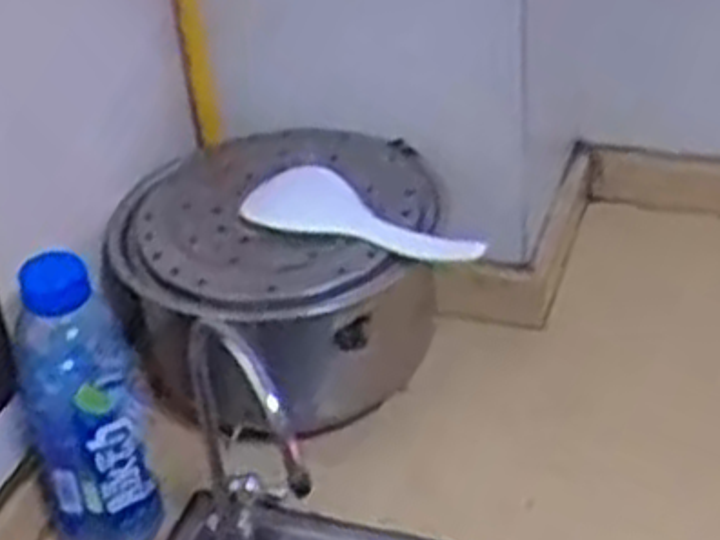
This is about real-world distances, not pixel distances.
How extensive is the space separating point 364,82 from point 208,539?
0.34 meters

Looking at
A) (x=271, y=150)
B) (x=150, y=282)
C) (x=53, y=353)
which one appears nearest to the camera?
(x=53, y=353)

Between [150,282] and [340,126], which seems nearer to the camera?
[150,282]

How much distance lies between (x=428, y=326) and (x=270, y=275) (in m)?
0.16

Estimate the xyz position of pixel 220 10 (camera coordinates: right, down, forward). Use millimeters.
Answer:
(-103, -193, 989)

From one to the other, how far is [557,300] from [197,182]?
314 mm

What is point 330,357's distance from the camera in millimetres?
925

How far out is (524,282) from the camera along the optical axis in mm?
1034

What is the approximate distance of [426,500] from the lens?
93.9 centimetres

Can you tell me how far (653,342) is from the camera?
1077 mm

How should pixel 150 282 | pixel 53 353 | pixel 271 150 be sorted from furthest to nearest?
pixel 271 150 → pixel 150 282 → pixel 53 353

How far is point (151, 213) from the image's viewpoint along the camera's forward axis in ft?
3.08

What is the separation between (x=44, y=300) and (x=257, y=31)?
30.4 centimetres

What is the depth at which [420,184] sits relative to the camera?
1.01m

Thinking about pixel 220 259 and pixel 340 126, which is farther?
pixel 340 126

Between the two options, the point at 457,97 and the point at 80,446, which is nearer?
the point at 80,446

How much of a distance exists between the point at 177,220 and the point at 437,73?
0.675 feet

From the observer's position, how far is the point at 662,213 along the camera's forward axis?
1148 millimetres

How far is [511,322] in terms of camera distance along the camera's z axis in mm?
1049

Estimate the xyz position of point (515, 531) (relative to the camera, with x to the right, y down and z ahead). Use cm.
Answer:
(10.8, 18.2, 93.8)

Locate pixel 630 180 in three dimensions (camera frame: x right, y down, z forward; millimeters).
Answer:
(227, -75, 1141)

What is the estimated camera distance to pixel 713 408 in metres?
1.06

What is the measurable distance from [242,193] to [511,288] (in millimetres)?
230
